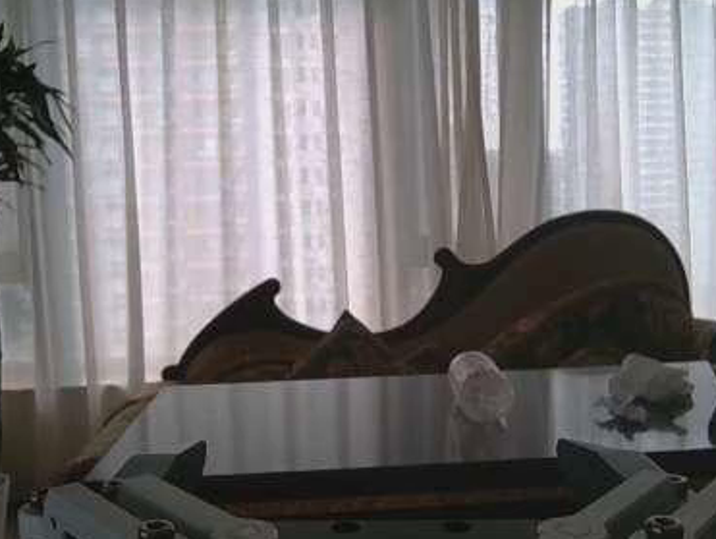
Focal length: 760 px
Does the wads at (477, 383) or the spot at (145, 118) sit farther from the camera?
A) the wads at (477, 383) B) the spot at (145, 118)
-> B)
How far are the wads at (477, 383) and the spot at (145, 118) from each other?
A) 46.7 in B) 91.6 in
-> B)
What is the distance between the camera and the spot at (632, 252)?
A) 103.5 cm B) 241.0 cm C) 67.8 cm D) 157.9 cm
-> B)
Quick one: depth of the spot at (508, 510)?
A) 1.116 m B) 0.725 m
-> B)
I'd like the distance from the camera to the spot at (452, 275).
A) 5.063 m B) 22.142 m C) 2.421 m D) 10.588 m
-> C)
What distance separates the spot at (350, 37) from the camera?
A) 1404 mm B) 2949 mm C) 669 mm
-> B)
